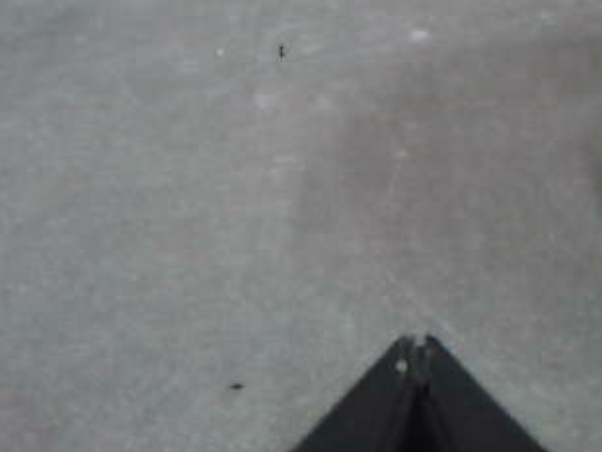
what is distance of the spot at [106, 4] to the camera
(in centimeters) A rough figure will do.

55

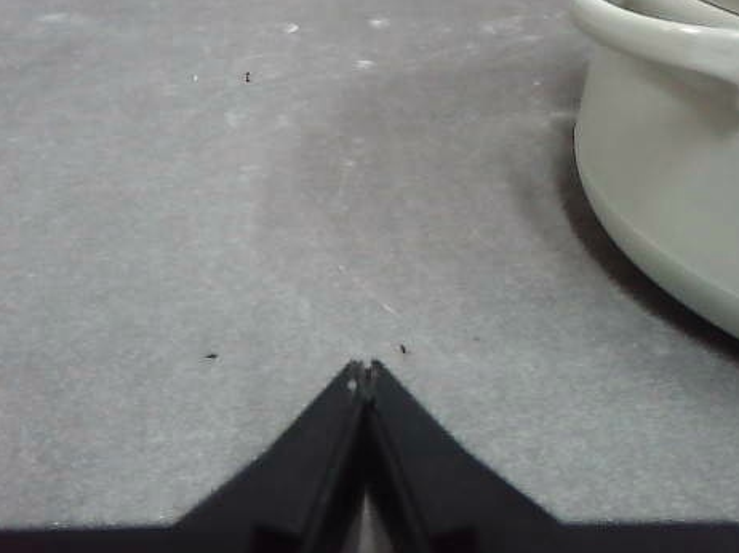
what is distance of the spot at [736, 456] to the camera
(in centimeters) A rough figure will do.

23

